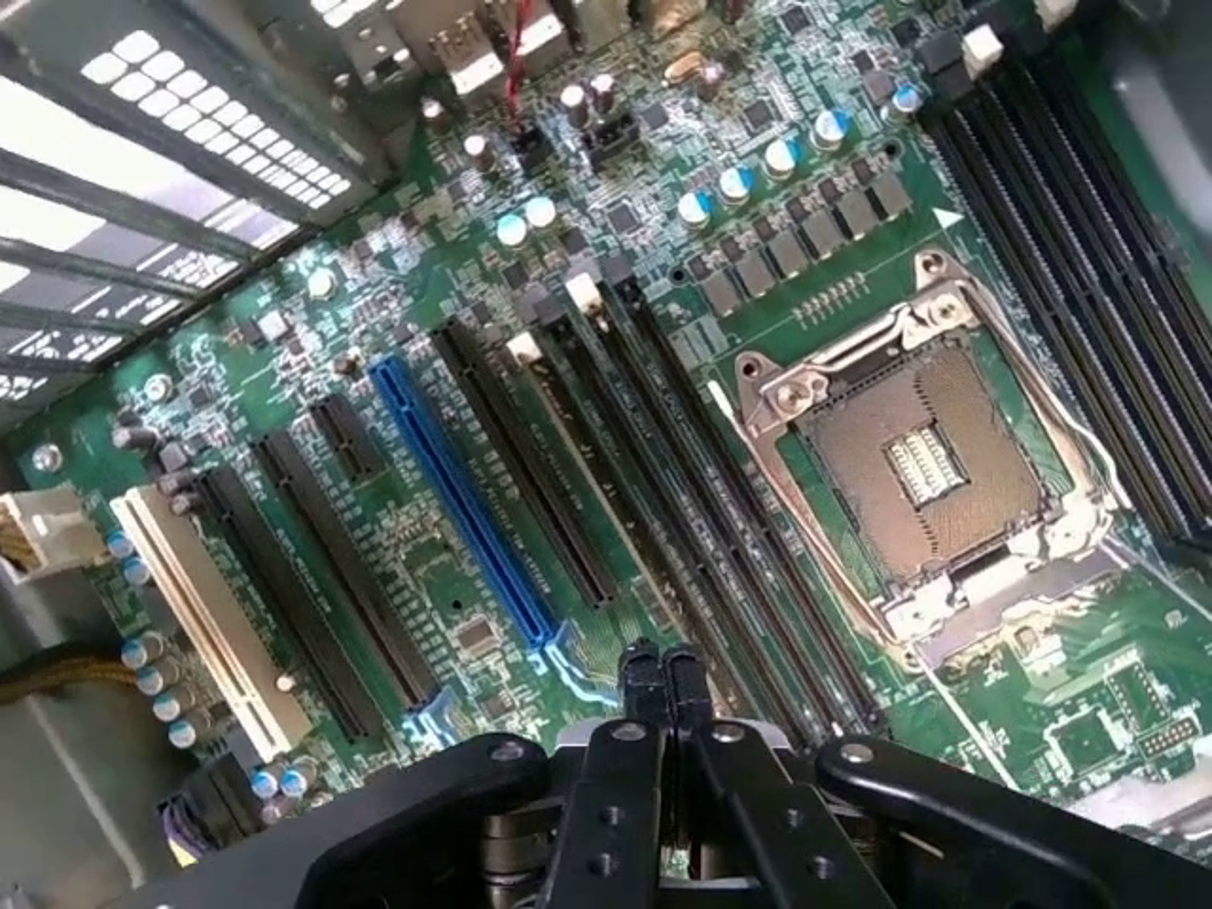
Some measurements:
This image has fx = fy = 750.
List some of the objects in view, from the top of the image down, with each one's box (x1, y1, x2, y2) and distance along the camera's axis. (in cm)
- green computer motherboard: [8, 0, 1212, 826]; 21.2 cm
- white cable connector: [0, 485, 108, 581]; 20.1 cm

